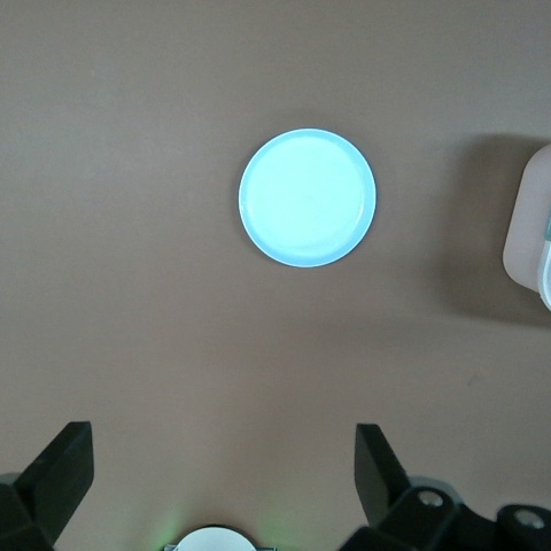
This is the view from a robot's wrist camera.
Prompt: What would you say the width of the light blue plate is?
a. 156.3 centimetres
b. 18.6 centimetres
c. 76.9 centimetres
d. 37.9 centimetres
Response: b

